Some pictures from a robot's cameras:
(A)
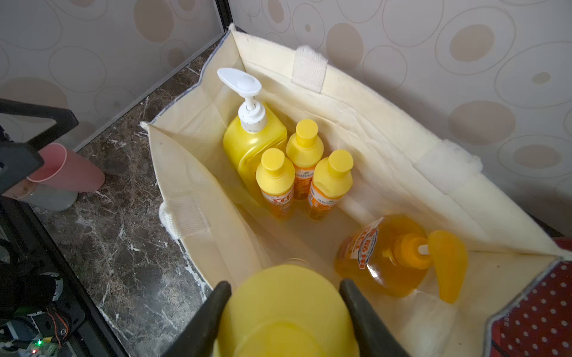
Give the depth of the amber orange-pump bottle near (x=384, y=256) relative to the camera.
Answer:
The amber orange-pump bottle near (x=384, y=256) has a depth from the camera of 236mm.
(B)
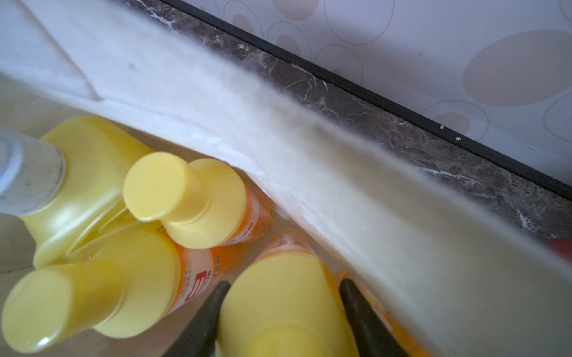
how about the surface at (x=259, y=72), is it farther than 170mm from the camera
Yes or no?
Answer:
yes
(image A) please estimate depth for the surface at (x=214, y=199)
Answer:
Along the camera's viewing axis, the surface at (x=214, y=199) is 240mm out.
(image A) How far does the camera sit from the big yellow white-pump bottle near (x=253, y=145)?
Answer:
In camera coordinates, the big yellow white-pump bottle near (x=253, y=145) has a depth of 269mm.
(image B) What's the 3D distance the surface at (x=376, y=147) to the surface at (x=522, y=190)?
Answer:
In the real scene, the surface at (x=376, y=147) and the surface at (x=522, y=190) are separated by 228mm, point to point.
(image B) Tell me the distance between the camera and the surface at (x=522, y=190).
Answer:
Relative to the camera, the surface at (x=522, y=190) sits at a depth of 313mm.
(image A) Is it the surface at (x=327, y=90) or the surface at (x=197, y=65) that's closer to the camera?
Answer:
Between the surface at (x=327, y=90) and the surface at (x=197, y=65), the one more in the foreground is the surface at (x=327, y=90).
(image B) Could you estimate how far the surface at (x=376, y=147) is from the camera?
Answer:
The surface at (x=376, y=147) has a depth from the camera of 339mm.
